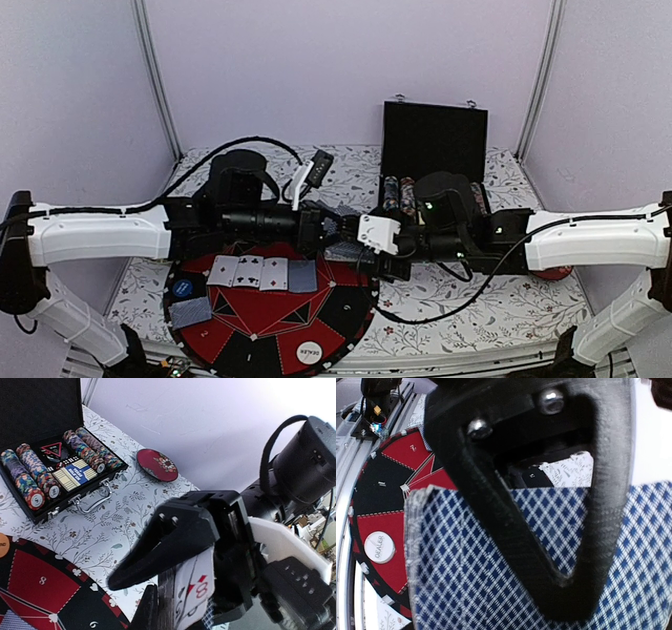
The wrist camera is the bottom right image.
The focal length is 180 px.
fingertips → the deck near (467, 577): 4.8cm
